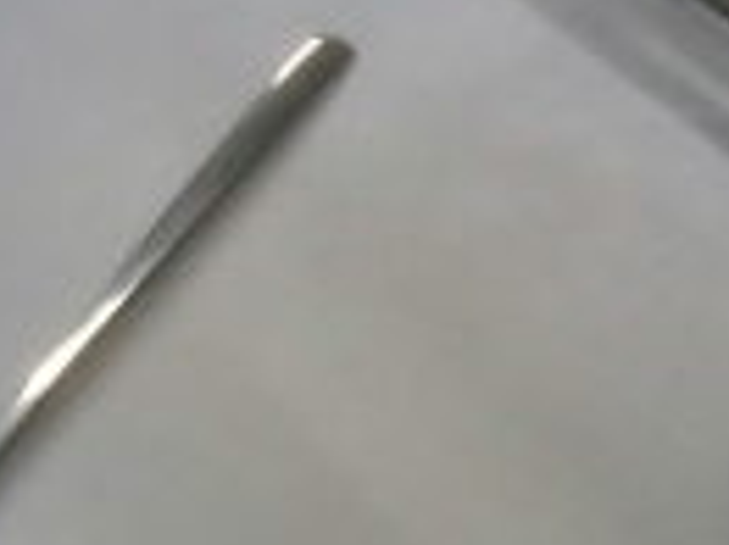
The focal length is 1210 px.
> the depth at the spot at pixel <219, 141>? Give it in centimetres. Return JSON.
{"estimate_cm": 23.8}
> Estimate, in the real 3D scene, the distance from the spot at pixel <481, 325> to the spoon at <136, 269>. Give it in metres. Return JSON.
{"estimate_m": 0.063}
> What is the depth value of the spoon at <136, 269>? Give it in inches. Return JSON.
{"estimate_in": 8.7}
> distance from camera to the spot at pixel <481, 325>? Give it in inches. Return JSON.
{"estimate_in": 8.5}
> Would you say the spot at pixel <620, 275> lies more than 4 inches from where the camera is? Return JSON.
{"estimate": true}
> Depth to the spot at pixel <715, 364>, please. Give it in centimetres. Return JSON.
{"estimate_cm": 21.3}
